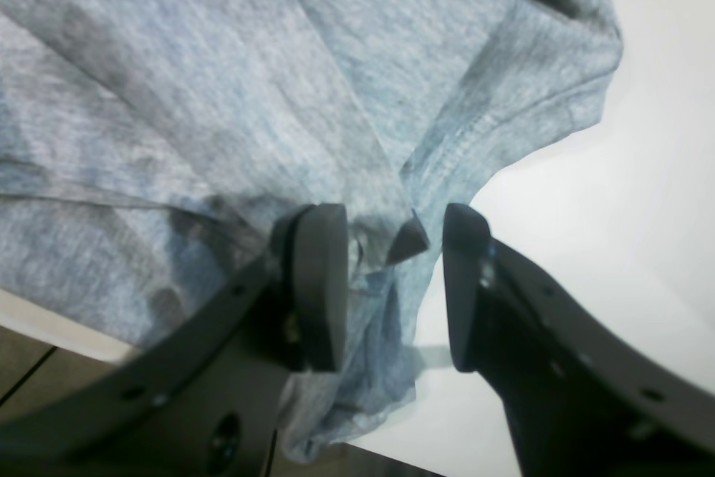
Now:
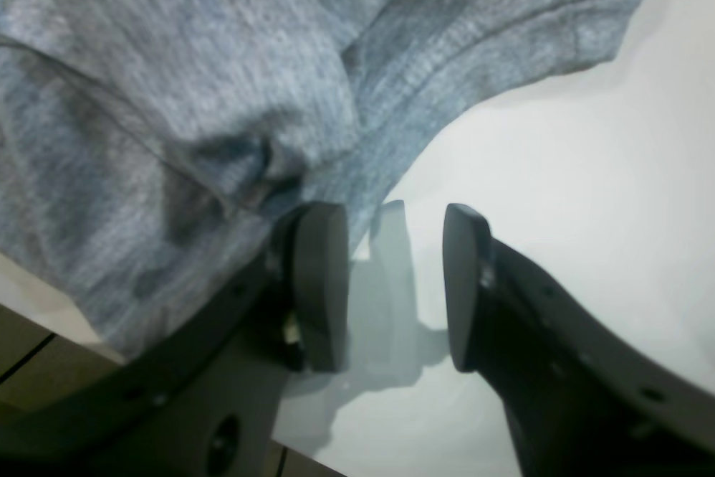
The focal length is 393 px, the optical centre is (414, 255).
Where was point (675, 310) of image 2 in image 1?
[607, 226]
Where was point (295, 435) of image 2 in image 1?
hidden
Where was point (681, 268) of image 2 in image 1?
[601, 183]
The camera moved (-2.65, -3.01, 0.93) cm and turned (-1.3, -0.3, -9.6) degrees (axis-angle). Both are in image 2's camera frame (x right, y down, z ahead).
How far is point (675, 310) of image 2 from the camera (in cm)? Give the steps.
In image 1: (607, 226)
Lens distortion: small
Without the rotation = (607, 226) rotated by (1.3, 0.3, 9.6) degrees = (613, 250)
Shift in x = 613 - 675 = -62 px
Pixels from centre = 613 - 414 = 199 px
Depth = (focal length × move right - pixels from centre × move ahead) / shift = (393 × (-2.65) - 199 × 0.93) / (-62) = (-1041.45 - 185.07) / (-62) = -1226.52 / (-62) = 19.8 cm
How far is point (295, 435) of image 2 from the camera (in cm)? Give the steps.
In image 1: hidden, so can't triangulate
Depth by eye ≈ 18.5 cm
